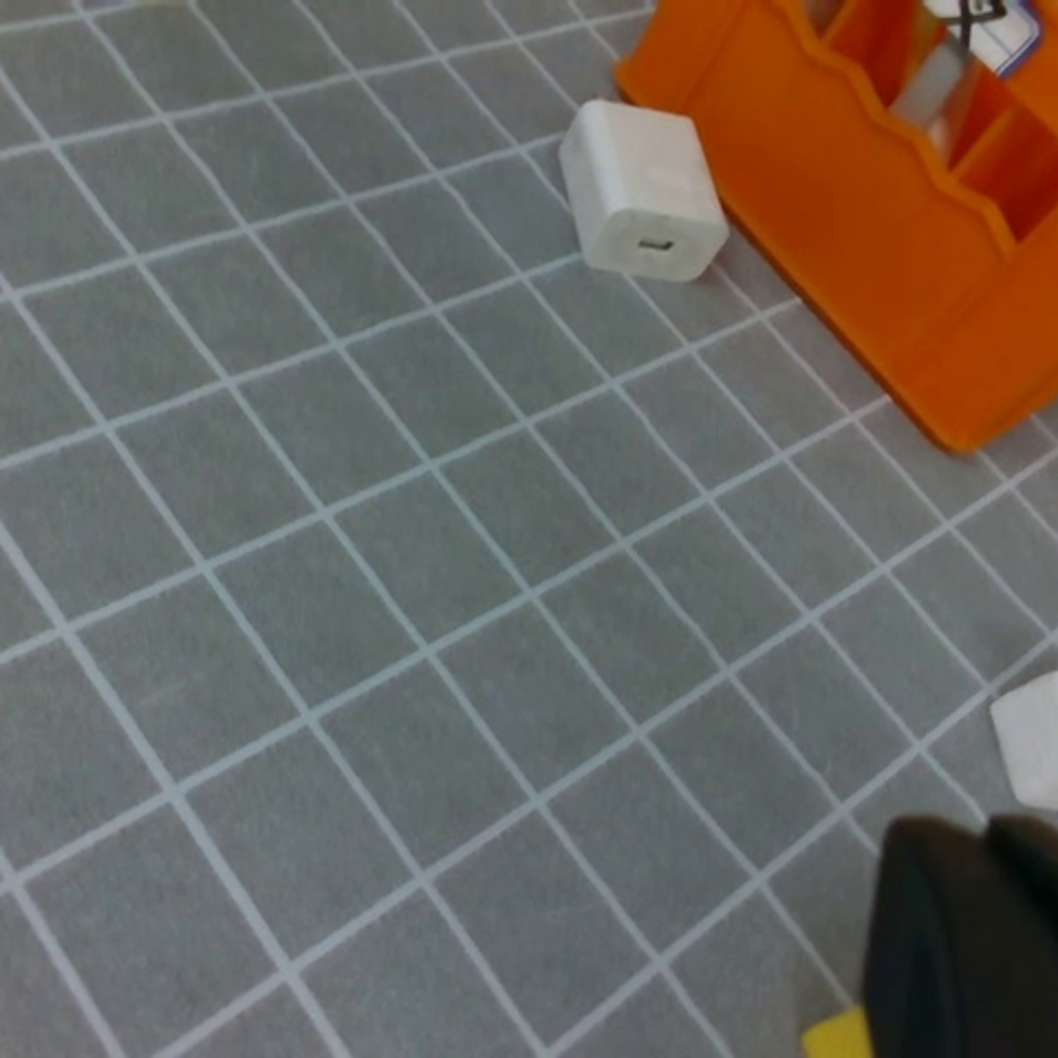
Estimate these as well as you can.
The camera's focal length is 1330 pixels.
(1) how far apart the crate seen at (x=984, y=270) and the white cube seen at (x=640, y=188)
Solution: Approximately 11.4 cm.
(2) Tell me the width of the white cube seen at (x=640, y=188) in the real world.
Solution: Approximately 4.9 cm.
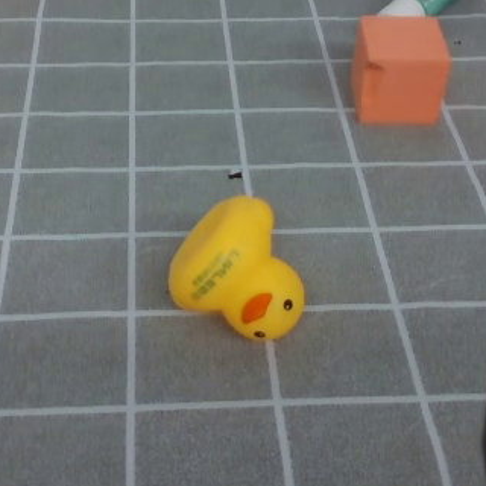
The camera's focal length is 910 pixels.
(3) Tell me the width of the yellow duck in the real world.
Solution: Approximately 4.7 cm.
